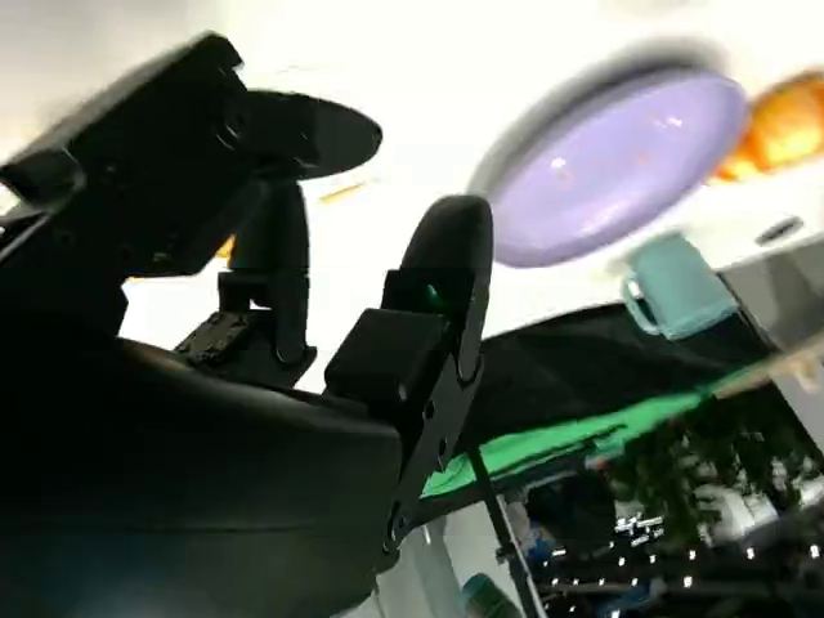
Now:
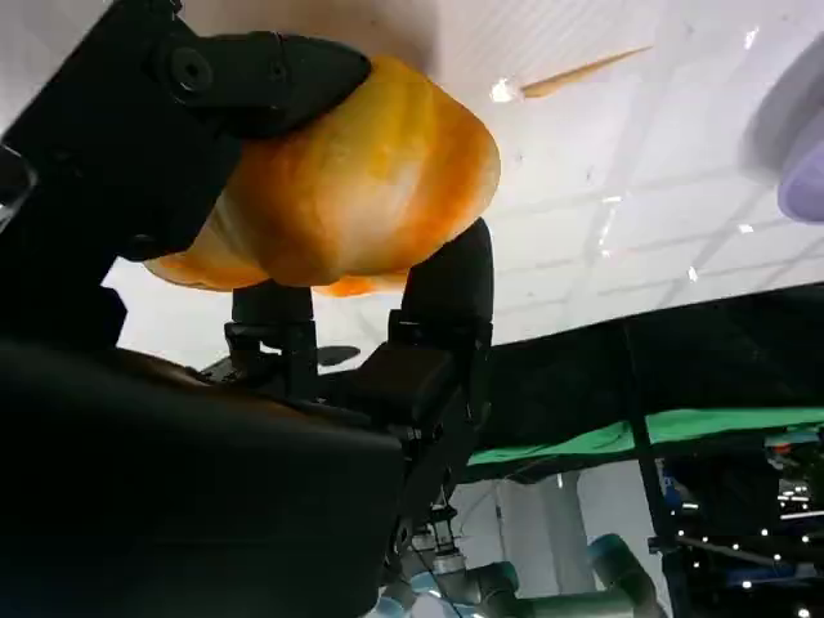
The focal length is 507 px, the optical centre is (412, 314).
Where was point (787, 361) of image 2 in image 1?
[573, 383]
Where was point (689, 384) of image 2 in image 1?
[507, 413]
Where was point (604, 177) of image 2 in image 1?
[385, 247]
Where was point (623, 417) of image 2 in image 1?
[461, 450]
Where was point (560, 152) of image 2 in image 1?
[352, 233]
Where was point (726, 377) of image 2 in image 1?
[533, 403]
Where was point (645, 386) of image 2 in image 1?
[474, 421]
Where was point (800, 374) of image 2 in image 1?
[583, 391]
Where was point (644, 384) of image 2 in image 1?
[473, 419]
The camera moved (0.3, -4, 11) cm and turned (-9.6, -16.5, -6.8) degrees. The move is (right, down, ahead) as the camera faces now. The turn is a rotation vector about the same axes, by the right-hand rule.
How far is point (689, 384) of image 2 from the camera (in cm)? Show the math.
Match in image 1: (507, 413)
Lens distortion: small
Corrected for the turn = (507, 413) rotated by (9.6, 16.5, 6.8) degrees = (659, 352)
Parallax in y = 352 - 384 = -32 px
Pixels from centre = 352 - 314 = 38 px
Depth = (focal length * move down - pixels from centre * move ahead) / parallax = (507 * (-4) - 38 * 11) / (-32) = (-2028 - 418) / (-32) = -2446 / (-32) = 76.4 cm
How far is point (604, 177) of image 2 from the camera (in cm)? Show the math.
Match in image 1: (385, 247)
Lens distortion: small
Corrected for the turn = (385, 247) rotated by (9.6, 16.5, 6.8) degrees = (549, 160)
Parallax in x = 549 - 604 = -55 px
Pixels from centre = 549 - 412 = 137 px
Depth = (focal length * move right - pixels from centre * move ahead) / parallax = (507 * 0.3 - 137 * 11) / (-55) = (152.1 - 1507) / (-55) = -1354.9 / (-55) = 24.6 cm
